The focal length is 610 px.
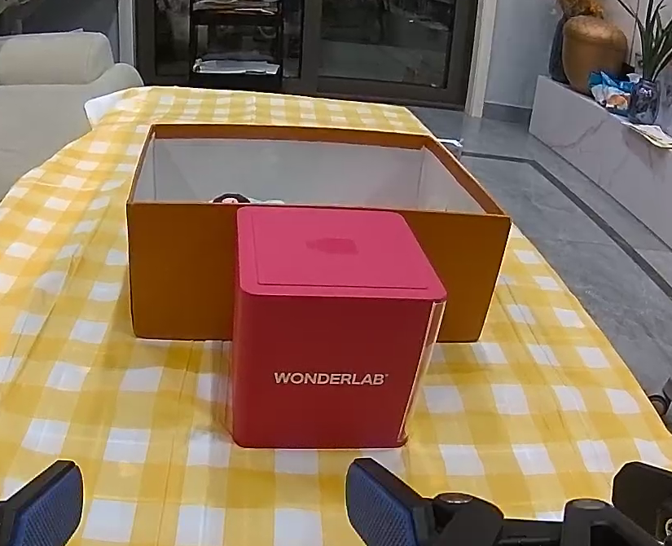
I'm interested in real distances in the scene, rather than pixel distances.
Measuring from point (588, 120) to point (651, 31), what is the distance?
1.581 feet

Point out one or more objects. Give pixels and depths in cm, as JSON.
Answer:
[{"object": "red cube box", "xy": [330, 325], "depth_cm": 33.9}, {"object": "yellow checked tablecloth", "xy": [130, 541], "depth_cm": 29.9}, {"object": "orange box", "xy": [182, 275], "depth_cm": 43.8}]

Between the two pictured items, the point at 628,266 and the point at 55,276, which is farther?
the point at 628,266

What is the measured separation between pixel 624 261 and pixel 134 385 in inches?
64.89

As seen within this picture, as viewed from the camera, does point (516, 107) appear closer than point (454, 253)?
No

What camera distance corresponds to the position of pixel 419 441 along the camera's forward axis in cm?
40.2

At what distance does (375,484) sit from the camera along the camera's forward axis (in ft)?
0.402

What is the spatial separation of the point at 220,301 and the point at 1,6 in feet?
5.373

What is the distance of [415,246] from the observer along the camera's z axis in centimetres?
39.4

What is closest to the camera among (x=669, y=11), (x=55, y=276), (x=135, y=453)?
(x=135, y=453)

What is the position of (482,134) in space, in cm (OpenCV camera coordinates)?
(68.7, -63.6, 269.8)

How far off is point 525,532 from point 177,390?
35.4cm

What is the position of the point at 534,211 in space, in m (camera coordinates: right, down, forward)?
(0.664, -0.209, 1.941)

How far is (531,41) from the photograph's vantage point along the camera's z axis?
2810mm

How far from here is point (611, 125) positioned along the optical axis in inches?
85.47

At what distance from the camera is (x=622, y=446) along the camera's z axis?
0.417 metres

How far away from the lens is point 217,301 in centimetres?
45.3

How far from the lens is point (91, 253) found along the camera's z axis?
56.8 cm
